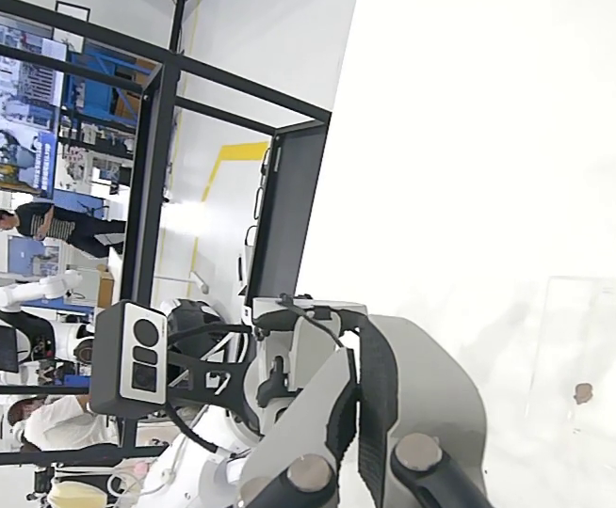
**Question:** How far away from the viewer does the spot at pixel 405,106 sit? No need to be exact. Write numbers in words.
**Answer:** four hundred sixty-one millimetres

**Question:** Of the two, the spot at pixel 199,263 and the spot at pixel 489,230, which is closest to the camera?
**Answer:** the spot at pixel 489,230

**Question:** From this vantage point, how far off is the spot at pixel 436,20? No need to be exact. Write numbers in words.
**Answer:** four hundred forty millimetres

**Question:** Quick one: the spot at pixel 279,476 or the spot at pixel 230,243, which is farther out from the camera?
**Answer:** the spot at pixel 230,243

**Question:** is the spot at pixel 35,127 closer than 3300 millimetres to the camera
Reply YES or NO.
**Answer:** NO

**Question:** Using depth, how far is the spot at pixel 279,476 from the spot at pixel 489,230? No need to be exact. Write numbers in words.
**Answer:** two hundred ninety-seven millimetres

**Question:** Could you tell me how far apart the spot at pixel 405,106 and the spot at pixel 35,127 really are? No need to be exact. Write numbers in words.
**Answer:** four thousand five hundred thirty-six millimetres

